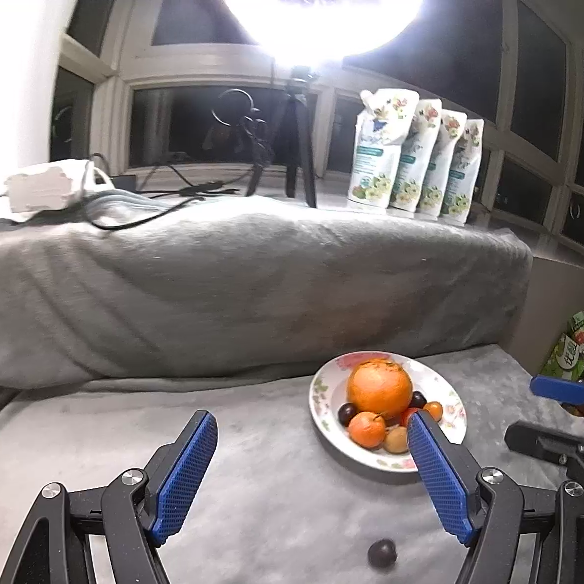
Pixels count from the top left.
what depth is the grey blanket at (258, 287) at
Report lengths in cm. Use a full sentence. The camera is separated from the grey blanket at (258, 287) by 29.6 centimeters.
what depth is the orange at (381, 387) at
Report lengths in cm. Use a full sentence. The camera is separated from the orange at (381, 387) by 30.5 centimeters.
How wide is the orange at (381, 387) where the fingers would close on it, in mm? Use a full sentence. A gripper closing on the orange at (381, 387) needs an opening of about 69 millimeters.
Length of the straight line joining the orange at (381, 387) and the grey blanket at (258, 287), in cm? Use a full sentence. The orange at (381, 387) and the grey blanket at (258, 287) are 15.8 centimeters apart.
